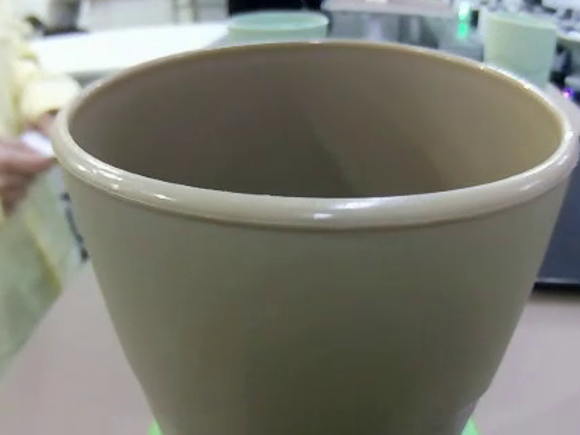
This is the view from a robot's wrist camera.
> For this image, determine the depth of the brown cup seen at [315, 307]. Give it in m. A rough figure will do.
0.05 metres
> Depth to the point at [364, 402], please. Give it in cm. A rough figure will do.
6 centimetres
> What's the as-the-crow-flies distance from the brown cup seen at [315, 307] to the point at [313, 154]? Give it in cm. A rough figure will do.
7 centimetres
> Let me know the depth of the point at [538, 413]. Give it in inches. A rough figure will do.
10 inches
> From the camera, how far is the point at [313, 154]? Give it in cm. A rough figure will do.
12 centimetres
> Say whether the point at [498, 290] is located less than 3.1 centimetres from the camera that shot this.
nope
